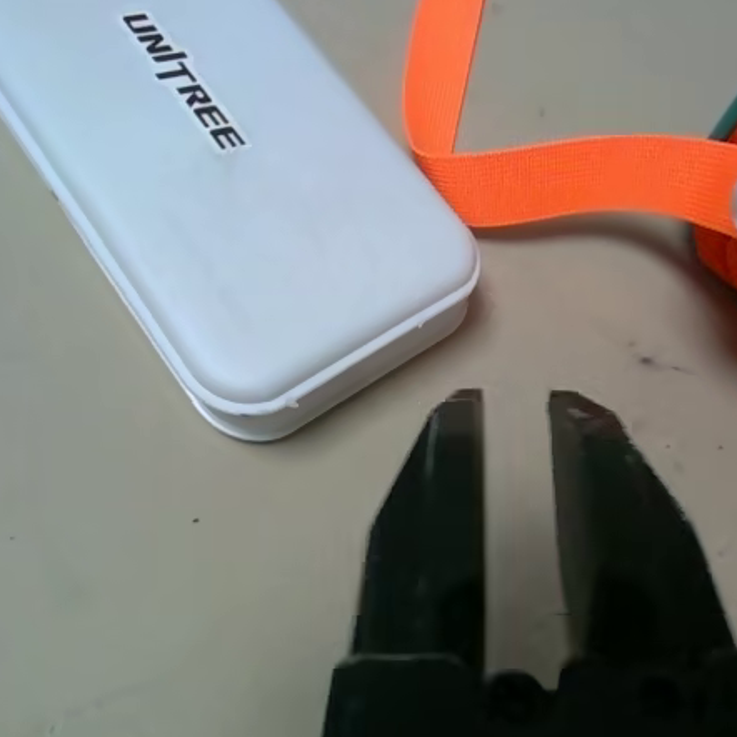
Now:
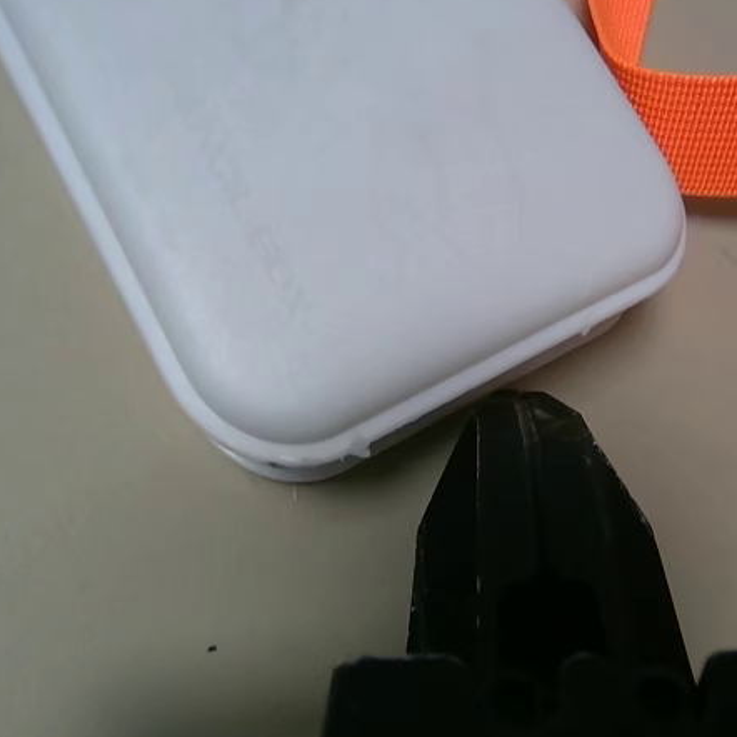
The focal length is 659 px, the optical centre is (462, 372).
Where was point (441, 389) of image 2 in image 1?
[337, 362]
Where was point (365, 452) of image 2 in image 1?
[295, 404]
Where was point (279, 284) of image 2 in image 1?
[234, 312]
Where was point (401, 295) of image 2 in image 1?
[304, 309]
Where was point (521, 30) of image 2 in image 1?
[365, 152]
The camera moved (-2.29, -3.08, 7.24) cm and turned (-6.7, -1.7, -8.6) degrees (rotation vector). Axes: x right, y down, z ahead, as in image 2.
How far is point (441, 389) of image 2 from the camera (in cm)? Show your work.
Same point in image 1: (337, 362)
Lens distortion: small
With the camera's turn undone = (337, 362) rotated by (6.7, 1.7, 8.6) degrees = (365, 268)
Shift in y = 268 − 389 = -121 px
Pixels from centre = 268 − 372 = -104 px
Depth = (focal length × move down − pixels from centre × move ahead) / shift = (659 × (-3.08) − (-104) × 7.24) / (-121) = (-2029.72 − (-752.96)) / (-121) = -1276.76 / (-121) = 10.6 cm
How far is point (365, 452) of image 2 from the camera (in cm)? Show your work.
Same point in image 1: (295, 404)
Lens distortion: small
With the camera's turn undone = (295, 404) rotated by (6.7, 1.7, 8.6) degrees = (318, 303)
Shift in y = 303 − 452 = -149 px
Pixels from centre = 303 − 372 = -69 px
Depth = (focal length × move down − pixels from centre × move ahead) / shift = (659 × (-3.08) − (-69) × 7.24) / (-149) = (-2029.72 − (-499.56)) / (-149) = -1530.16 / (-149) = 10.3 cm
